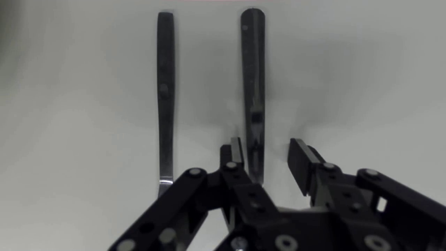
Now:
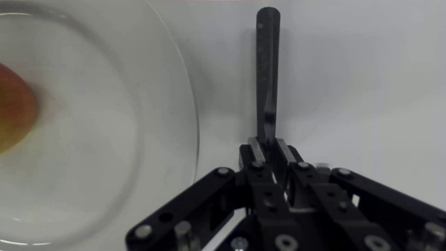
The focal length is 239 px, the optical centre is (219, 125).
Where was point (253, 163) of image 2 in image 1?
on the gripper
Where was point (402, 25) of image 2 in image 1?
out of view
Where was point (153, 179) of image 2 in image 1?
out of view
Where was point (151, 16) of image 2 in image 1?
out of view
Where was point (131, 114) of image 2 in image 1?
out of view
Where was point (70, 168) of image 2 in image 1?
out of view
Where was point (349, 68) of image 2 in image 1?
out of view
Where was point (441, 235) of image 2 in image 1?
on the gripper
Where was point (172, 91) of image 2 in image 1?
out of view
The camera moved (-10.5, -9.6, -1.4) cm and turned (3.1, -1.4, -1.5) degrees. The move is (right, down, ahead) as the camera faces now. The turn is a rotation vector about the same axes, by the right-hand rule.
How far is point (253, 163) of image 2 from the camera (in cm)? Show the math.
Same point in image 1: it moves with the camera, so can't triangulate
Estimated depth ≈ 12.5 cm
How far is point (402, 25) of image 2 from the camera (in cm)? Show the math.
Same point in image 1: out of view, so can't triangulate
Estimated depth ≈ 16.4 cm
